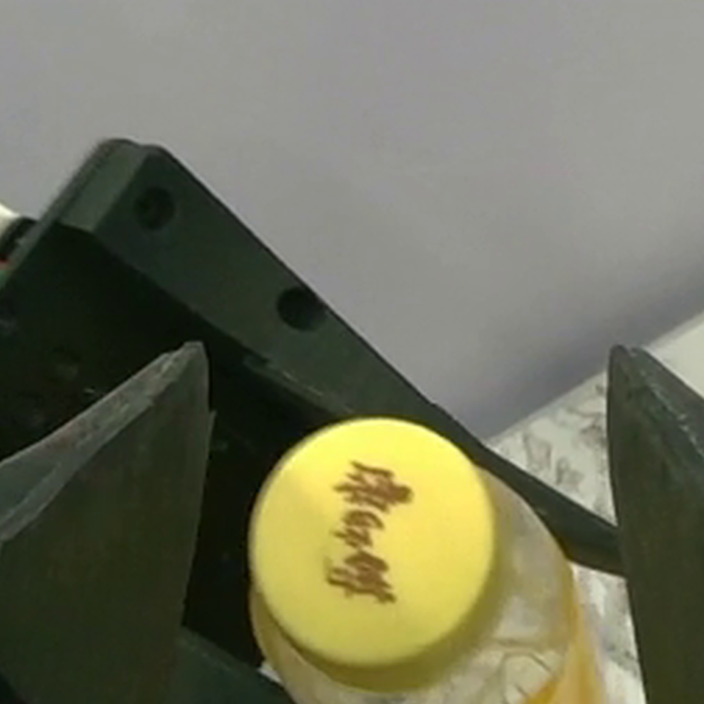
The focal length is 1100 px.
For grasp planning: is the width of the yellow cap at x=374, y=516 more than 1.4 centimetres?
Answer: yes
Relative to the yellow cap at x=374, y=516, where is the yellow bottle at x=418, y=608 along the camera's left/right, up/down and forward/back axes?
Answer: right by 0.5 centimetres, down by 0.9 centimetres, back by 0.5 centimetres
